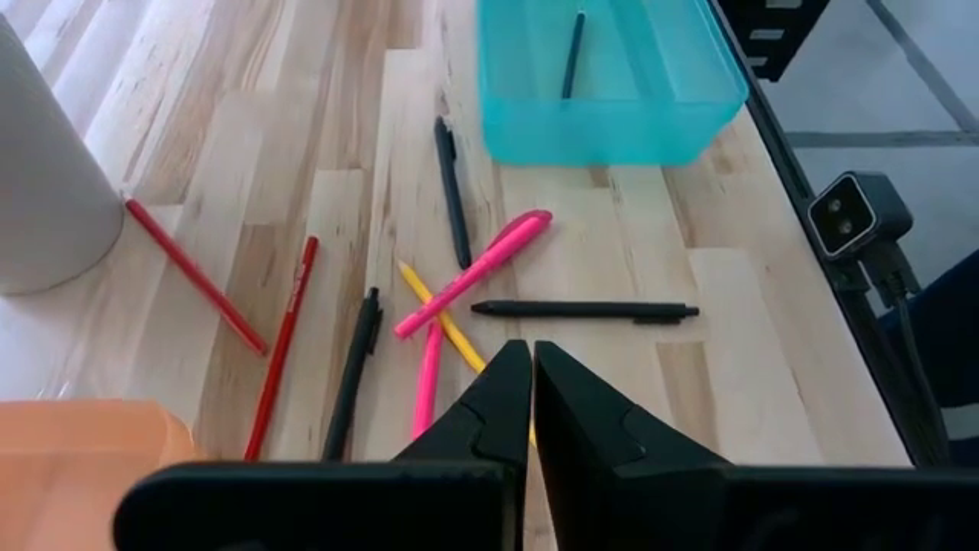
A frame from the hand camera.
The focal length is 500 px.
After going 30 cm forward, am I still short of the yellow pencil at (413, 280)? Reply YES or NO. NO
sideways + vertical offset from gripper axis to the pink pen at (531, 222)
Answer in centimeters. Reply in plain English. Aligning the claw with the pink pen at (531, 222) in the gripper's frame takes 1.5 cm right and 2.4 cm down.
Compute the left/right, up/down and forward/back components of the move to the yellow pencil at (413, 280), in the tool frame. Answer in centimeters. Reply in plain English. In the gripper's own frame, the offset from the fingertips to the yellow pencil at (413, 280) is 6.2 cm left, 5.5 cm down and 20.4 cm forward.
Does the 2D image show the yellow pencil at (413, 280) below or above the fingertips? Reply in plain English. The yellow pencil at (413, 280) appears above the fingertips in the 2D image.
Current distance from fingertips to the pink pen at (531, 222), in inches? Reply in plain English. The gap from the gripper tips to the pink pen at (531, 222) is around 9.4 in.
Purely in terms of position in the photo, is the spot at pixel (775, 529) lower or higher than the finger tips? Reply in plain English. The spot at pixel (775, 529) is lower in the photo.
